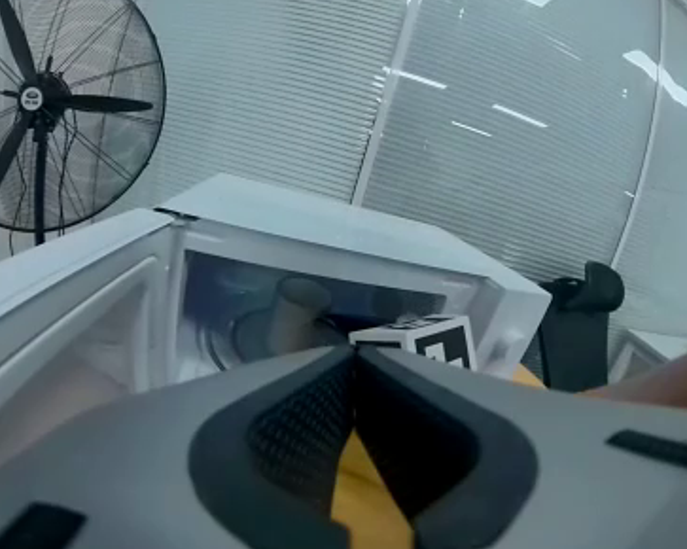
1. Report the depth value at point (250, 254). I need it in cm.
24.9 cm.
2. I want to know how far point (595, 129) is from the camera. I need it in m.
0.754 m.
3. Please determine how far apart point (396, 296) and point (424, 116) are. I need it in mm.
662 mm.
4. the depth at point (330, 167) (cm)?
87.5 cm.
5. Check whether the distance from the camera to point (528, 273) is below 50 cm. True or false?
False.
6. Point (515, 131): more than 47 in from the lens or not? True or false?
False.
